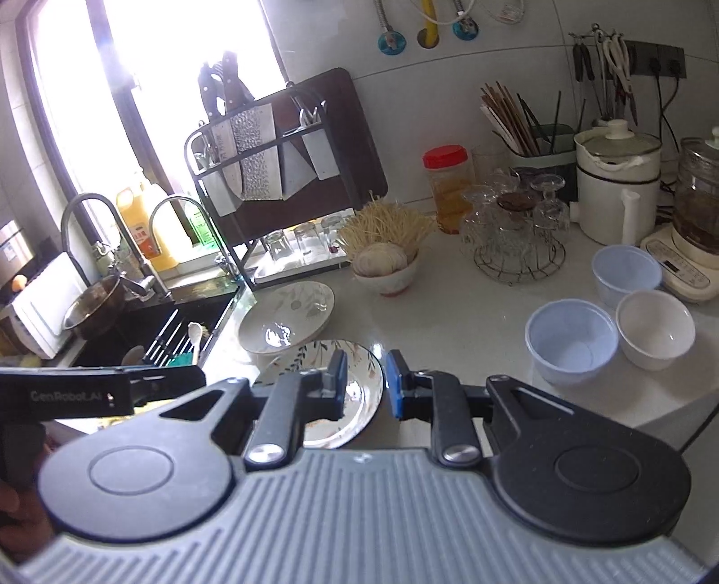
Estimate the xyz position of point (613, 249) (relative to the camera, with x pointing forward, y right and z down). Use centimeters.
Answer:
(41.7, 39.0, -4.6)

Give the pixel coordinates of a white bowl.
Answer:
(654, 327)

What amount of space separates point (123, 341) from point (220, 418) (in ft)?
4.146

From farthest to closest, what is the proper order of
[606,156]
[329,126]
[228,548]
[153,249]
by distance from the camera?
[153,249] → [329,126] → [606,156] → [228,548]

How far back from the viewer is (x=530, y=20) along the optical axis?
1.567 feet

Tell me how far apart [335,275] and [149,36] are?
2.936 ft

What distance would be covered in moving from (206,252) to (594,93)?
110.9 cm

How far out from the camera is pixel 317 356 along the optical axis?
46.3cm

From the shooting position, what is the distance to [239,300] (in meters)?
0.727

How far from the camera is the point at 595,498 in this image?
0.037m

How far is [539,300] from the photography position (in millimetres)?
453

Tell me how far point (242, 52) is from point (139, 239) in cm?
63.5

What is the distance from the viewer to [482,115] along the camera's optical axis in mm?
622

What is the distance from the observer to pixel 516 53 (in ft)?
1.736

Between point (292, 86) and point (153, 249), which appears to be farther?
point (153, 249)

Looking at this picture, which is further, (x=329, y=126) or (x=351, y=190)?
(x=351, y=190)

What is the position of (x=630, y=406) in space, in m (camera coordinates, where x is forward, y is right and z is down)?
(0.268, 0.301, 0.144)

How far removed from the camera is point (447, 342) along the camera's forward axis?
45.2 centimetres
